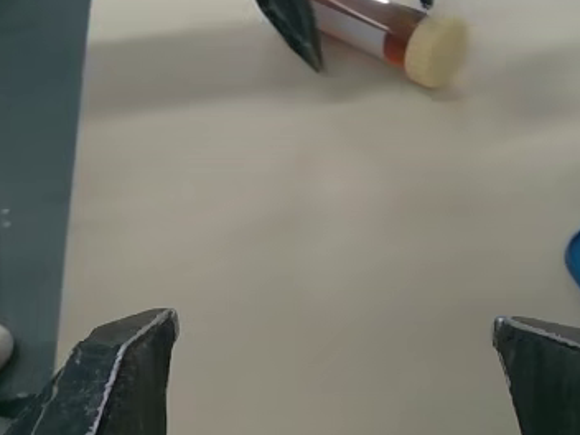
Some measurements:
checking depth order, the point at (462, 111) or the point at (116, 277) nearer the camera? Return JSON. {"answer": "point at (116, 277)"}
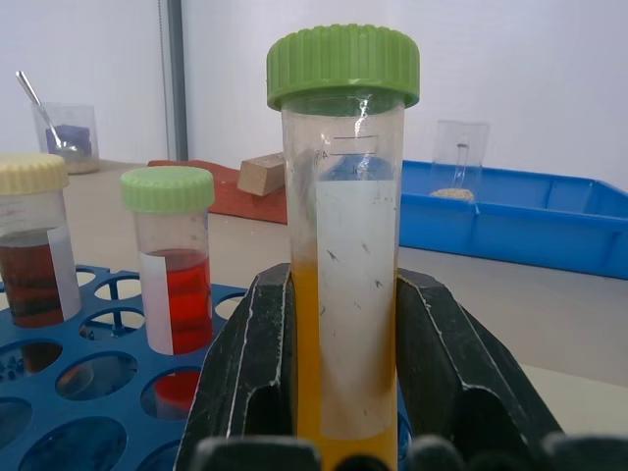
checking depth order, the point at (39, 116) or the point at (183, 210) nearer the camera? Return JSON. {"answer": "point at (183, 210)"}
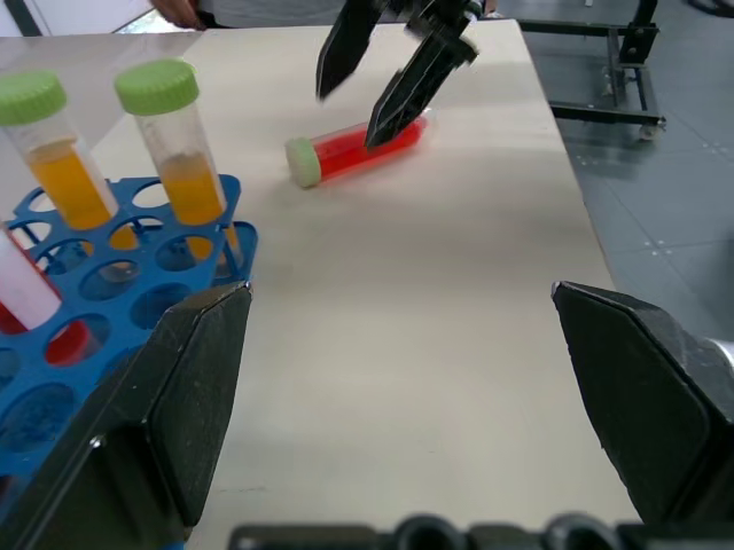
checking depth order, the point at (718, 352) or the point at (45, 394) nearer the camera? Return JSON. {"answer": "point at (718, 352)"}
